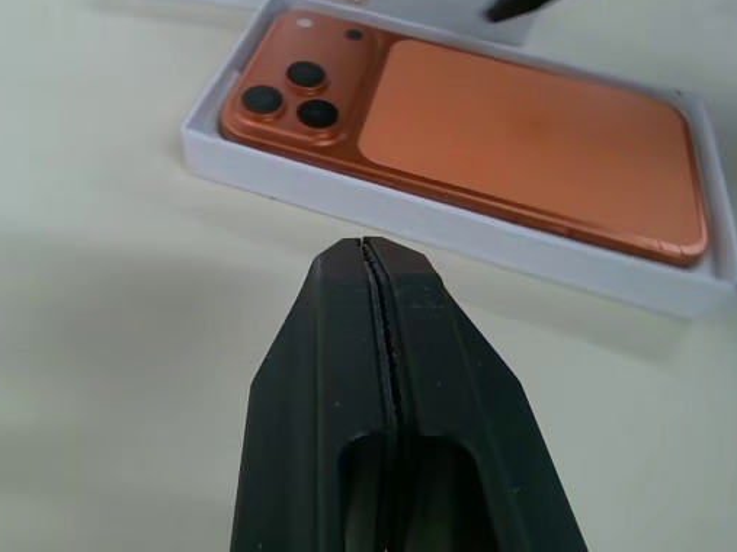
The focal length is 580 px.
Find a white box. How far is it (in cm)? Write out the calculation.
Location: (218, 154)
Edge pixels: (220, 71), (733, 220)
Span in pixels = √((733 − 220)² + (220 − 71)²) = 534 px
True span ≈ 17.5 cm
Depth = focal length × true span / span in pixels = 580 × 17.5 / 534 = 19.0 cm
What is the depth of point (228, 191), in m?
0.20
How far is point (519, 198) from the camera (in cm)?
17.4
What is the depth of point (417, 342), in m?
0.07
